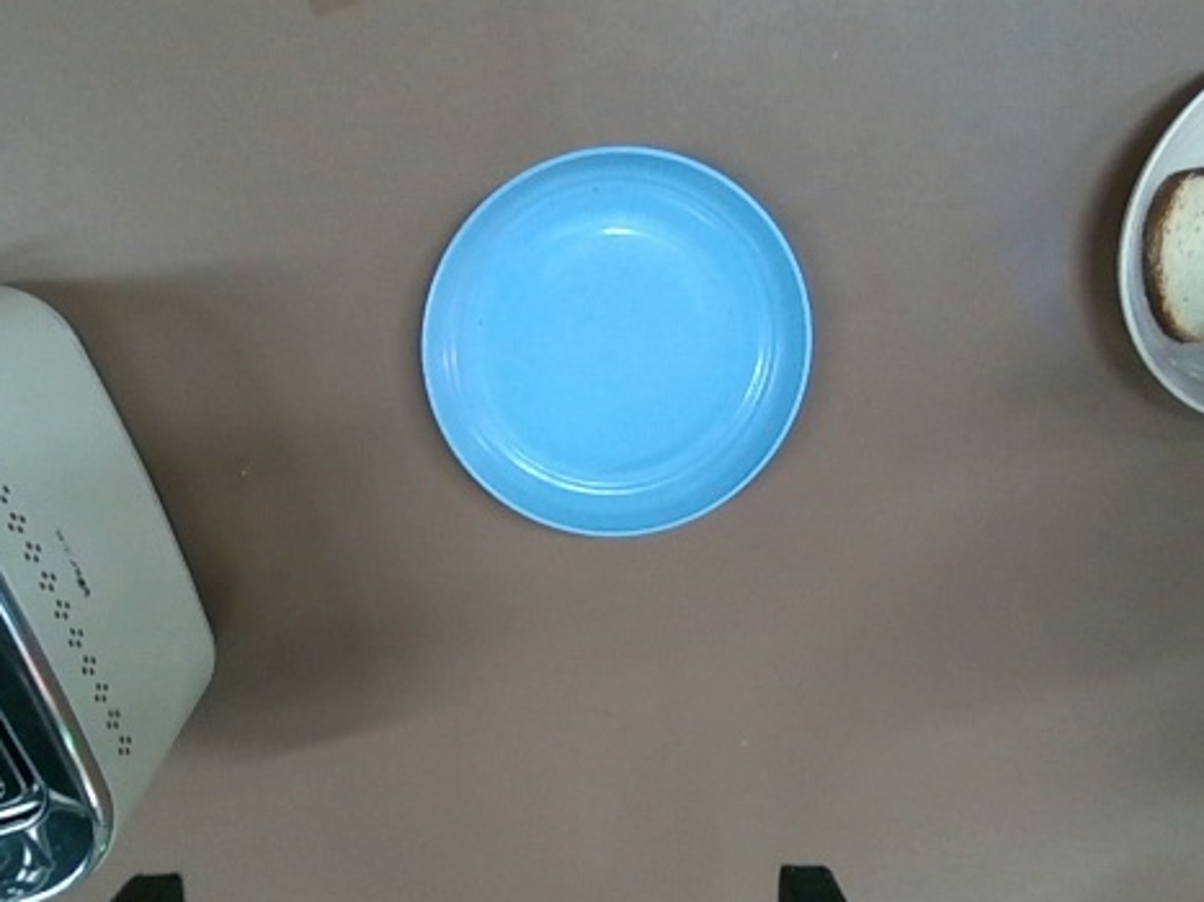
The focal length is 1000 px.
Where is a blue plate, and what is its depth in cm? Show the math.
Location: (614, 318)
Edge pixels: (424, 341), (810, 341)
Apparent span = 810 - 424 = 386 px
Actual span ≈ 19.8 cm
Distance = focal length · actual span / apparent span = 1000 · 19.8 / 386 = 51.3 cm
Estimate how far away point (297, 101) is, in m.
0.485
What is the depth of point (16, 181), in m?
0.489
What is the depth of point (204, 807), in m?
0.606
